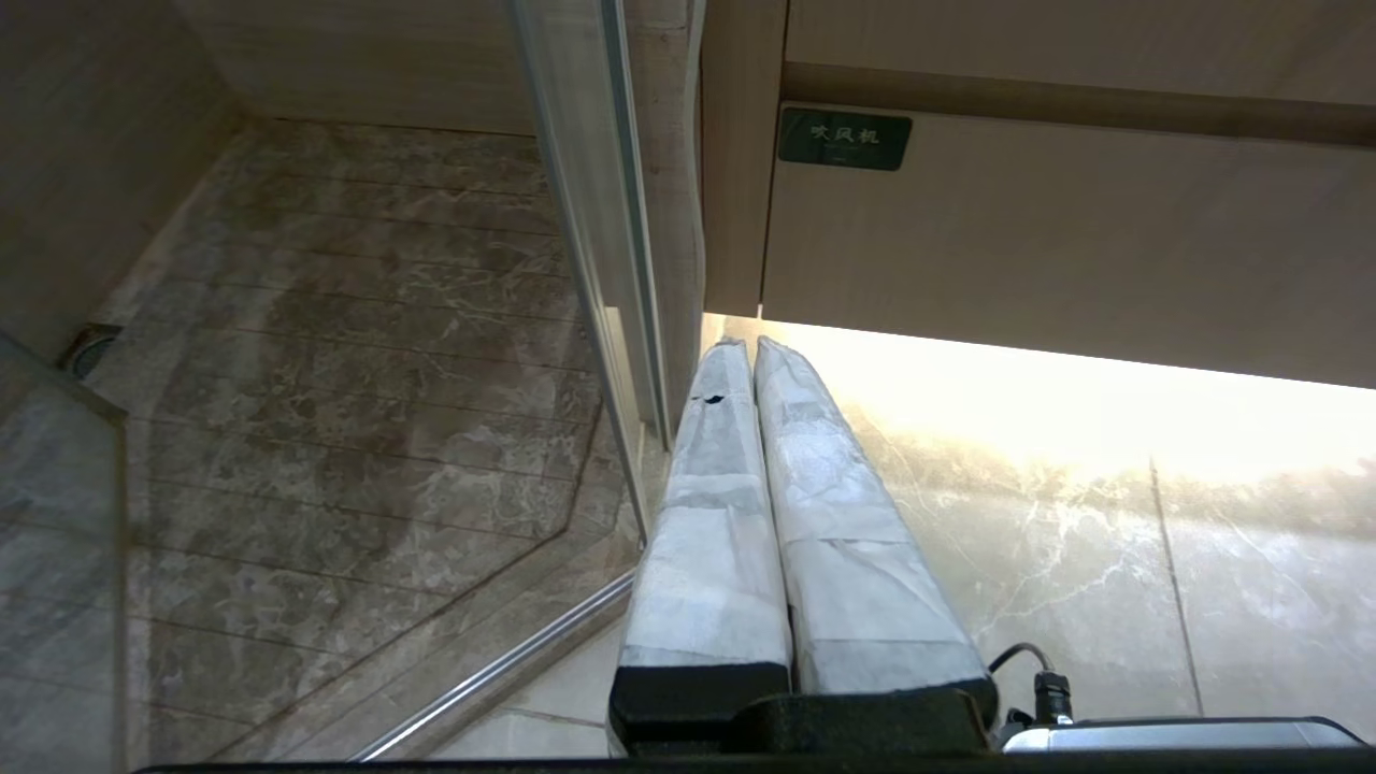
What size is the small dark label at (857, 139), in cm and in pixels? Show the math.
Actual size ≈ 9.2 cm
Opposite edges: (780, 133), (905, 144)
Apparent size = √((905 - 780)² + (144 - 133)²) = 125 px
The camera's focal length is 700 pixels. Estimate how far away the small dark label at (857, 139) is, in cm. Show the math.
Depth = focal length × actual size / apparent size = 700 × 9.2 / 125 = 51.5 cm
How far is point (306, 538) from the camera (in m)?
0.77
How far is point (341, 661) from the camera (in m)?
0.71
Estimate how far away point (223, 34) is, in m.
1.05
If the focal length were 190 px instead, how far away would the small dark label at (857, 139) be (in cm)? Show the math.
Depth = focal length × actual size / apparent size = 190 × 9.2 / 125 = 14.0 cm
